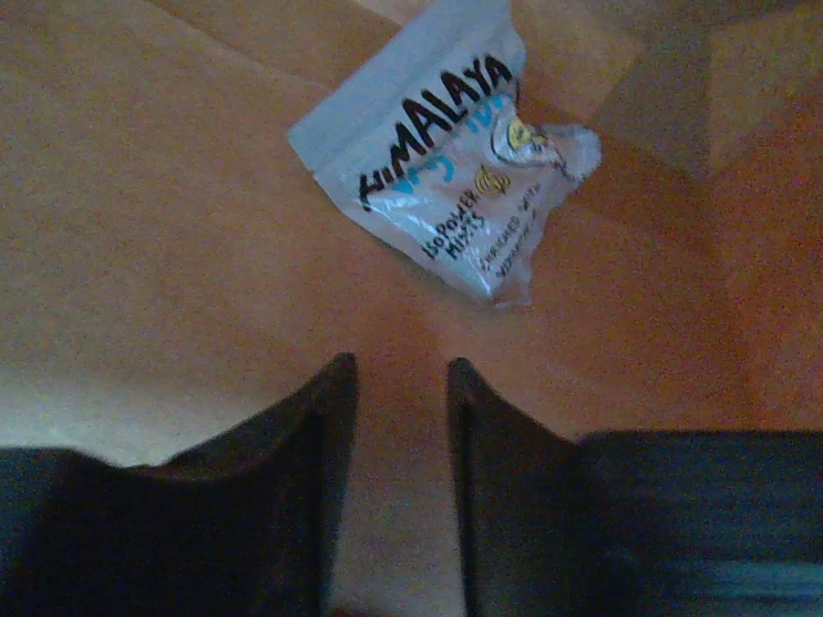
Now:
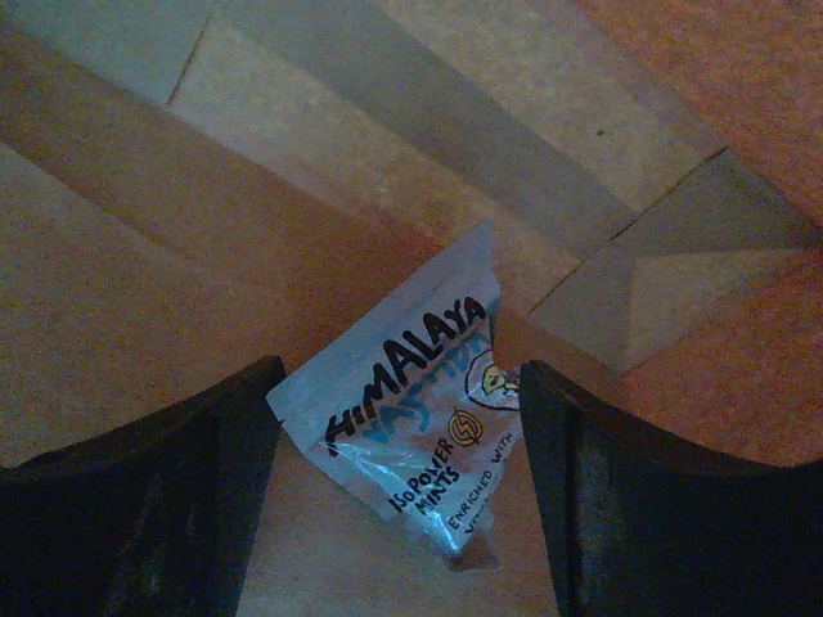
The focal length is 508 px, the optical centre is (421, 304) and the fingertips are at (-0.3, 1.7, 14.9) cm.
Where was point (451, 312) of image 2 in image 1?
[471, 72]
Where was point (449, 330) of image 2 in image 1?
[472, 92]
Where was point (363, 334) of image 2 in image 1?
[376, 87]
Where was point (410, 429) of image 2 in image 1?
[434, 179]
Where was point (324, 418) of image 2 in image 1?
[354, 174]
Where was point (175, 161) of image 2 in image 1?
out of view
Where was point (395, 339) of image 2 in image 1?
[414, 99]
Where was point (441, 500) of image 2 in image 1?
[469, 244]
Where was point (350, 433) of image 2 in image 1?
[380, 189]
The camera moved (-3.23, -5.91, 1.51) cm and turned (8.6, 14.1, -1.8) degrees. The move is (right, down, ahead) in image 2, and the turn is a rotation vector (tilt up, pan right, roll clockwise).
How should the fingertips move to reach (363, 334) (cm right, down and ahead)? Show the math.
In image 1: (376, 87)
Lens distortion: small
Corrected for the turn = (376, 87) rotated by (-8.6, -14.1, 1.8) degrees = (256, 161)
Parallax in y = 161 - 334 = -173 px
Pixels from centre = 161 - 304 = -143 px
Depth = (focal length × move down - pixels from centre × move ahead) / parallax = (508 × (-5.91) - (-143) × 1.51) / (-173) = (-3002.28 - (-215.93)) / (-173) = -2786.35 / (-173) = 16.1 cm
Right of the camera = (x - centre x) × depth / focal length = (363 - 421) × 16.1 / 508 = -1.8 cm
Down from the camera = (y - centre y) × depth / focal length = (334 - 304) × 16.1 / 508 = 1.0 cm
Offset = (right, down, depth) - fingertips = (-1.8, 1.0, 16.1) - (-0.3, 1.7, 14.9) = (-1.5, -0.7, 1.2) cm
Between the fingers? maybe
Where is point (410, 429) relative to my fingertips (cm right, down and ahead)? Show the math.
In image 1: (434, 179)
Lens distortion: small
Corrected for the turn = (434, 179) rotated by (-8.6, -14.1, 1.8) degrees = (311, 254)
Parallax in y = 254 - 429 = -175 px
Pixels from centre = 254 - 304 = -50 px
Depth = (focal length × move down - pixels from centre × move ahead) / parallax = (508 × (-5.91) - (-50) × 1.51) / (-175) = (-3002.28 - (-75.5)) / (-175) = -2926.78 / (-175) = 16.7 cm
Right of the camera = (x - centre x) × depth / focal length = (410 - 421) × 16.7 / 508 = -0.4 cm
Down from the camera = (y - centre y) × depth / focal length = (429 - 304) × 16.7 / 508 = 4.1 cm
Offset = (right, down, depth) - fingertips = (-0.4, 4.1, 16.7) - (-0.3, 1.7, 14.9) = (-0.1, 2.4, 1.8) cm
Between the fingers? no
